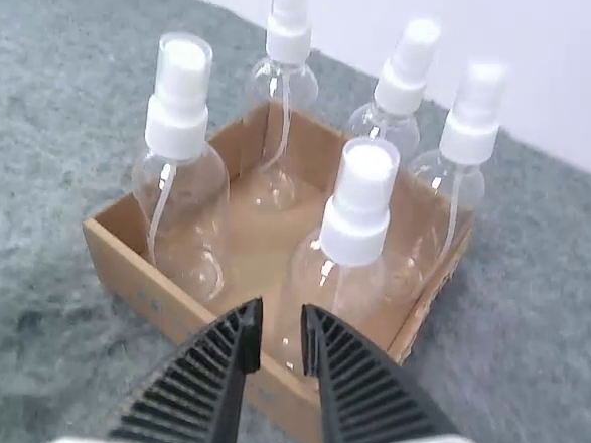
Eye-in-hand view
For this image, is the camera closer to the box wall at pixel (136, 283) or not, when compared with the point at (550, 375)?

Yes.

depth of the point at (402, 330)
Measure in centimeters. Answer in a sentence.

In this image, the depth of the point at (402, 330) is roughly 25.9 cm.

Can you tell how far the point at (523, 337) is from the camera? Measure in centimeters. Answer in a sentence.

The depth of the point at (523, 337) is 28.4 cm.

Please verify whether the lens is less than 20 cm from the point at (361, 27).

No.

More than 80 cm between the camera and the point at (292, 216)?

No.

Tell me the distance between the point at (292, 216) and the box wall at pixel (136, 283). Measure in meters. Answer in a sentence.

The point at (292, 216) and the box wall at pixel (136, 283) are 0.123 m apart.

